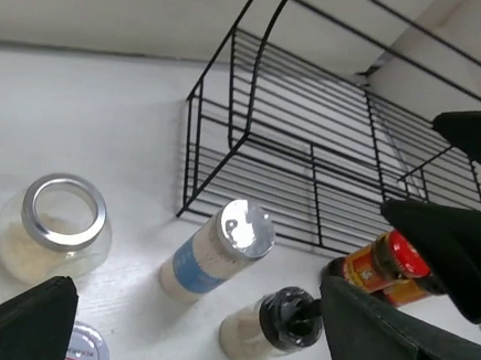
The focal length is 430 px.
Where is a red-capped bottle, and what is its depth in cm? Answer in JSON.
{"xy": [388, 267], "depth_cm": 51.0}
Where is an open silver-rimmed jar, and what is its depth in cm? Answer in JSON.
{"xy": [62, 226], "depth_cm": 36.4}
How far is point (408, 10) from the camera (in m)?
0.775
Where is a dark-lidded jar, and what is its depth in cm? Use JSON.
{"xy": [272, 326], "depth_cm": 41.5}
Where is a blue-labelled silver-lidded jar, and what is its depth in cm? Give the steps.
Pixel: (211, 256)
Edges: (199, 230), (233, 275)
Size in the image = √((233 - 199)² + (275 - 230)²) = 56 px
True size ≈ 5.3 cm
Depth = focal length × true size / size in the image = 430 × 5.3 / 56 = 40.7 cm
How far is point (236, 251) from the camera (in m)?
0.378
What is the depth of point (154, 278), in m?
0.489
